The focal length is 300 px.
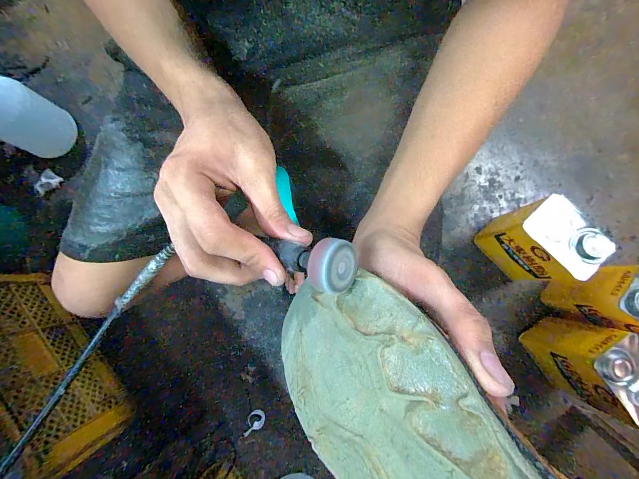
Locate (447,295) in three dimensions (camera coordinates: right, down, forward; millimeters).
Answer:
(70, 31, 167)

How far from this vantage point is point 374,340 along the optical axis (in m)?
0.165

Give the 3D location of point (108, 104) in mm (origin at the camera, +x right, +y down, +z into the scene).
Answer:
(-706, -451, 1018)

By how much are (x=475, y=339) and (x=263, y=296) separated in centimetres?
75.0

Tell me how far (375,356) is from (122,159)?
1.190 ft

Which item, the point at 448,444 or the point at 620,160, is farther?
the point at 620,160

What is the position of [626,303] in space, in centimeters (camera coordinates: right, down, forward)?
(58.9, 12.4, 58.5)

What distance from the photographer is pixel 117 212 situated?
0.368 meters

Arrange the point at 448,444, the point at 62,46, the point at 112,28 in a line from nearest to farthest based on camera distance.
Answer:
the point at 448,444, the point at 112,28, the point at 62,46

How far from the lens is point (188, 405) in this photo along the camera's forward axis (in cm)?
73.6

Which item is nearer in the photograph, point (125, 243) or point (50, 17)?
point (125, 243)

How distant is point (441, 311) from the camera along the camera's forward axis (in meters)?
0.164

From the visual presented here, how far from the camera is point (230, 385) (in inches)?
30.94

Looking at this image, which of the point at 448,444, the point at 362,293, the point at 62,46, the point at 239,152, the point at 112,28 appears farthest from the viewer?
the point at 62,46

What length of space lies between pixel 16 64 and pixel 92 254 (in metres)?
1.217

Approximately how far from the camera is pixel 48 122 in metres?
0.869

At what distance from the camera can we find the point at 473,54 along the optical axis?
0.231 meters

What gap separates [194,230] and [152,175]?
0.232 metres

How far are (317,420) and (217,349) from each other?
2.283 feet

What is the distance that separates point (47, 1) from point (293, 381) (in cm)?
148.8

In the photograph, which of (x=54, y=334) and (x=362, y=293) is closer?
(x=362, y=293)

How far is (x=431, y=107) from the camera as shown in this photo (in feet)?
0.796

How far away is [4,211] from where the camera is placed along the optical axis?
2.811 ft
